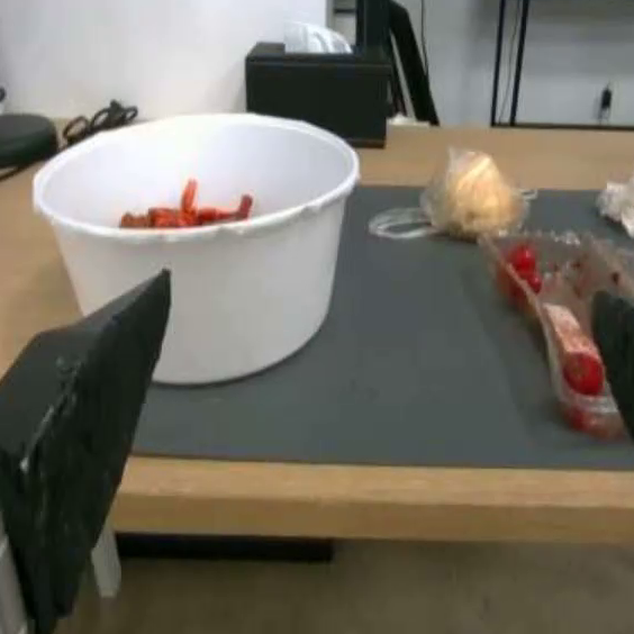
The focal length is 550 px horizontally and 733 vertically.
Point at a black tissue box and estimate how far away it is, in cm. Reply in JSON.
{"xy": [338, 92], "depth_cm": 75.1}
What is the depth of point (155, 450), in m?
0.33
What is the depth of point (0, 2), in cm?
83.2
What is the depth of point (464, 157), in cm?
54.5
